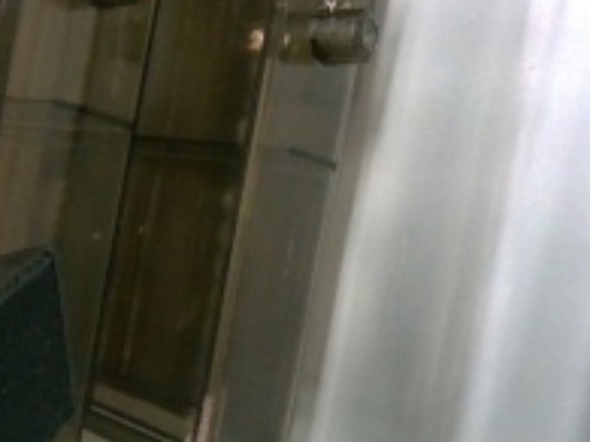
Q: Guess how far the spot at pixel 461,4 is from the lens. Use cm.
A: 17.2cm
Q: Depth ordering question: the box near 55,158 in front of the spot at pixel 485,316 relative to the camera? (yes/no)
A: Yes
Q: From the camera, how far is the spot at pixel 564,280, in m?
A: 0.150m
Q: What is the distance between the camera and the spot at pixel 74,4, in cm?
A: 11.9cm
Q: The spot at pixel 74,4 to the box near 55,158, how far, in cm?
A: 2.8cm
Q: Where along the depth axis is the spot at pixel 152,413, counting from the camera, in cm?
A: 14.7cm
